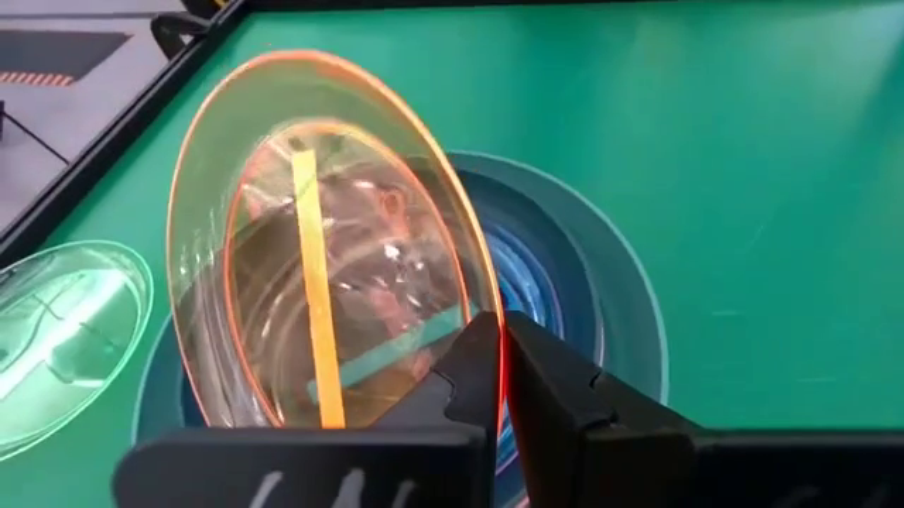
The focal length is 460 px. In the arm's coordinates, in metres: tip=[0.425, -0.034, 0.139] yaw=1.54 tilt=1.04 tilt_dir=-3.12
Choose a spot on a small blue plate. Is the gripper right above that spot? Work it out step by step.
Small blue plate: at (544, 284)
Where the gripper would land: (505, 483)
Offset right in the picture ≈ 0.024 m
Offset up in the picture ≈ 0.073 m
Picture right, in the arm's axes = (cos(yaw), sin(yaw)) = (cos(1.54), sin(1.54)) = (0.031, 1.000)
Picture up, in the arm's axes = (-sin(yaw), cos(yaw)) = (-1.000, 0.031)
Move = offset right * picture right + offset up * picture up = 0.024 * (0.031, 1.000) + 0.073 * (-1.000, 0.031) = (-0.072, 0.026) m
Goal = tip + move = (0.425, -0.034) + (-0.072, 0.026) = (0.353, -0.008) m
Distance to move = sqrt((-0.072)^2 + 0.026^2) = 0.077 m
Lined up (within 0.02 m)? 0.077 >= 0.02, so no
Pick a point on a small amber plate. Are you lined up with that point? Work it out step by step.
Small amber plate: at (326, 254)
Where the gripper would land: (505, 483)
Offset right in the picture ≈ -0.048 m
Offset up in the picture ≈ 0.030 m
Picture right, in the arm's axes = (cos(yaw), sin(yaw)) = (cos(1.54), sin(1.54)) = (0.031, 1.000)
Picture up, in the arm's axes = (-sin(yaw), cos(yaw)) = (-1.000, 0.031)
Move = offset right * picture right + offset up * picture up = -0.048 * (0.031, 1.000) + 0.030 * (-1.000, 0.031) = (-0.031, -0.047) m
Goal = tip + move = (0.425, -0.034) + (-0.031, -0.047) = (0.394, -0.081) m
Distance to move = sqrt((-0.031)^2 + (-0.047)^2) = 0.056 m
Lined up (within 0.02 m)? 0.056 >= 0.02, so no
